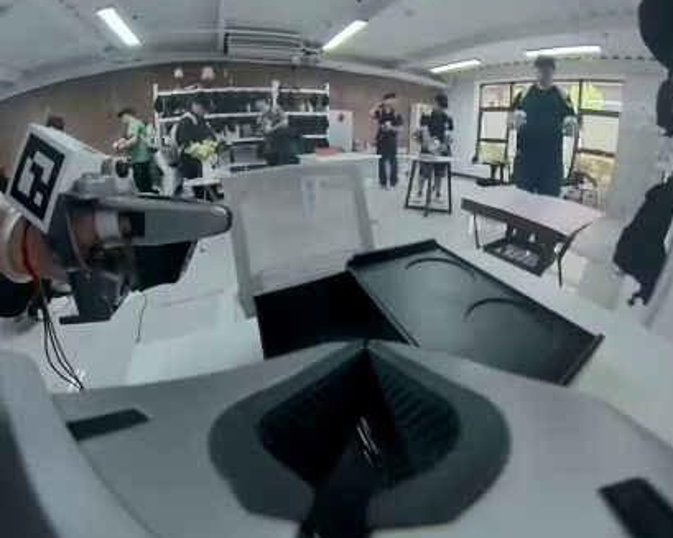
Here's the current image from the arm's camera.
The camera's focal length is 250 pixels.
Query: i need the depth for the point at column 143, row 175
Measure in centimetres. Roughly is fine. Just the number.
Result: 273
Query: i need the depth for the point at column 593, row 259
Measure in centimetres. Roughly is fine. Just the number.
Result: 171
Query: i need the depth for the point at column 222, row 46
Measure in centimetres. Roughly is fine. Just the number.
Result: 295
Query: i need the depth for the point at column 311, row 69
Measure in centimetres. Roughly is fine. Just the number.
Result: 377
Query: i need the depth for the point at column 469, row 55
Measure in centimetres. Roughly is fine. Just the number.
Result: 311
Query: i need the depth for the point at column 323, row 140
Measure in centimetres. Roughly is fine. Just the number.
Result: 432
